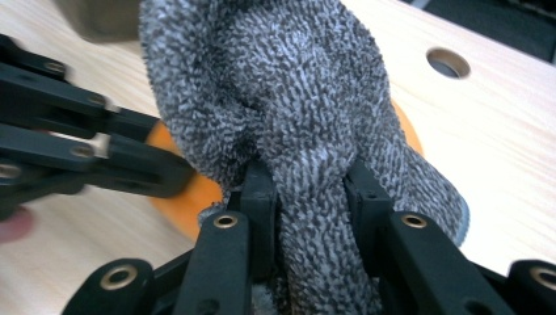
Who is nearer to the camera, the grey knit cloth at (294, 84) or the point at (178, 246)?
the grey knit cloth at (294, 84)
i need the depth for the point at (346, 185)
8.0 centimetres
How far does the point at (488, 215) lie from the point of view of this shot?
21.9 centimetres
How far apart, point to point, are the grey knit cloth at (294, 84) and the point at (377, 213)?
4.0 centimetres
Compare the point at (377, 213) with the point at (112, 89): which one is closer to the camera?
the point at (377, 213)
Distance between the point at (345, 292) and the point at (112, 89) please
25.1 centimetres
